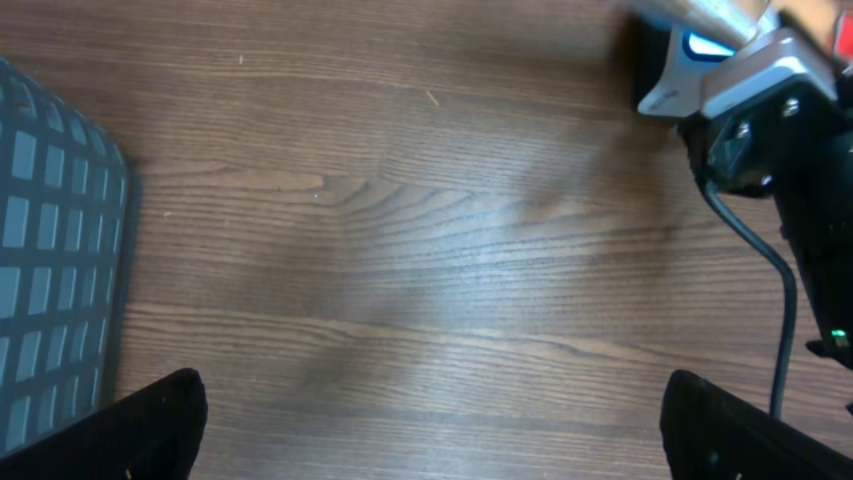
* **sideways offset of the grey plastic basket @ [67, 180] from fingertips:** 229 mm left.
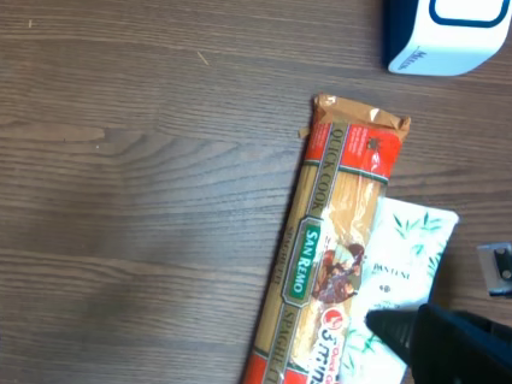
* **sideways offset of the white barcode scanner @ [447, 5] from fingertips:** 221 mm right.
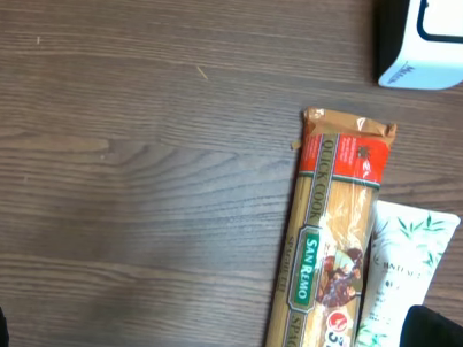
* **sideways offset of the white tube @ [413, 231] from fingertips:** 208 mm right.
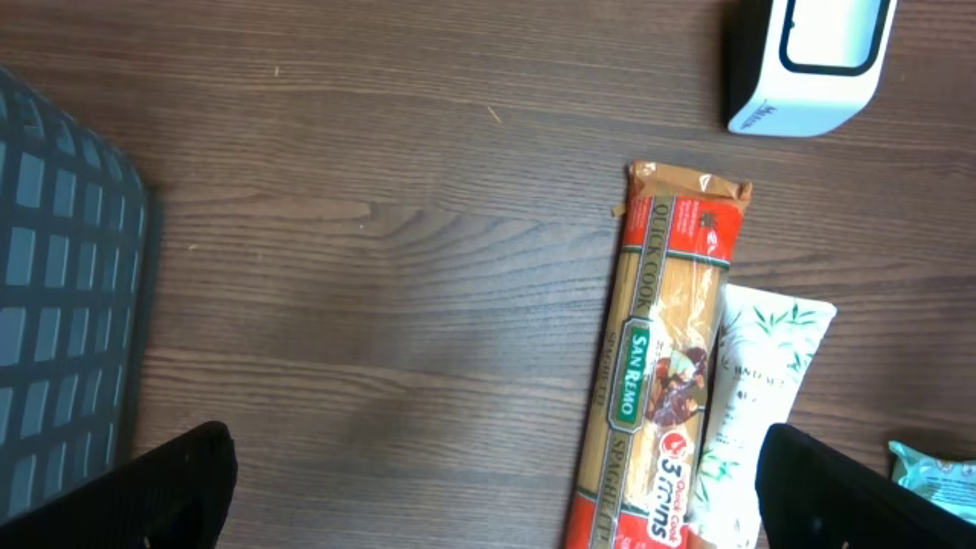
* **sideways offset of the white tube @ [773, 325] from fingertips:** 208 mm right.
